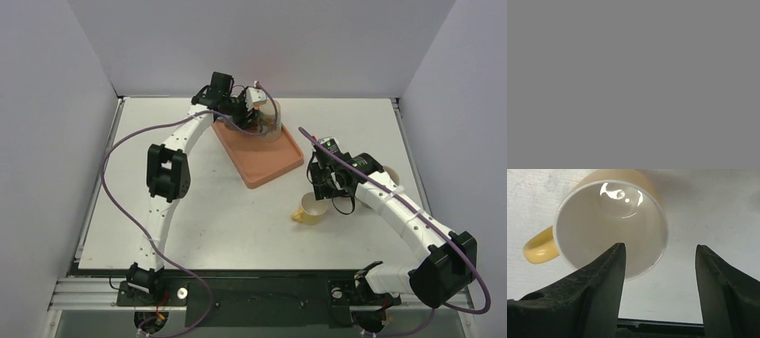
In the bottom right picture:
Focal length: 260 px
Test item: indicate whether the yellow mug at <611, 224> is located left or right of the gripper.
Left, as far as I can tell.
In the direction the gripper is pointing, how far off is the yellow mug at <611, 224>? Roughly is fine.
About 0.08 m, forward only.
